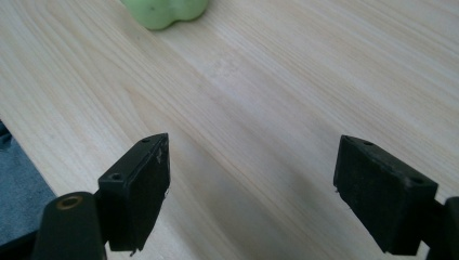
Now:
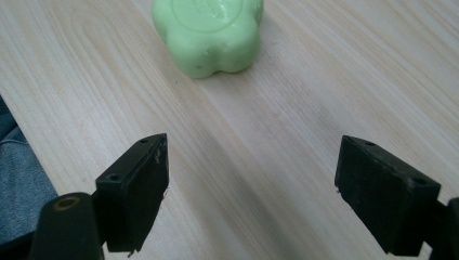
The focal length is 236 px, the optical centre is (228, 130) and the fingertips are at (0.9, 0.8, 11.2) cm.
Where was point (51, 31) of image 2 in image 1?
[15, 13]
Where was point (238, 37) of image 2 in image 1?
out of view
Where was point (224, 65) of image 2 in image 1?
[178, 8]
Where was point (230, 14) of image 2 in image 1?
out of view
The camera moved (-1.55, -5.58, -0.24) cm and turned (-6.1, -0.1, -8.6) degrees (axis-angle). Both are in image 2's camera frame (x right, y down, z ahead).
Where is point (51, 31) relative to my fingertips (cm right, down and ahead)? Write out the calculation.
Same point in image 1: (15, 13)
Lens distortion: small
Corrected for the turn = (15, 13) rotated by (6.1, 0.1, 8.6) degrees = (24, -54)
Shift in y = -54 − 31 = -85 px
Pixels from centre = -54 − 130 = -184 px
Depth = (focal length × move down − pixels from centre × move ahead) ÷ shift = (236 × (-5.58) − (-184) × (-0.24)) ÷ (-85) = (-1316.88 − 44.16) ÷ (-85) = -1361.04 ÷ (-85) = 16.0 cm
Right of the camera ≈ -12.2 cm
Down from the camera ≈ -6.8 cm
From the fingertips = (right, down, depth) − fingertips = (-12.2, -6.8, 16.0) − (0.9, 0.8, 11.2) = (-13.1, -7.6, 4.8) cm
Is that point where the fingertips would close? no
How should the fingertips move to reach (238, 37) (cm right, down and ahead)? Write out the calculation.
Same point in image 1: out of view, so can't triangulate
Depth ≈ 12.2 cm
Right of the camera = (x − centre x) × depth ÷ focal length = (238 − 228) × 12.2 ÷ 236 = 0.5 cm
Down from the camera = (y − centre y) × depth ÷ focal length = (37 − 130) × 12.2 ÷ 236 = -4.8 cm
From the fingertips = (right, down, depth) − fingertips = (0.5, -4.8, 12.2) − (0.9, 0.8, 11.2) = (-0.4, -5.6, 1.0) cm
Is that point where the fingertips would close? no
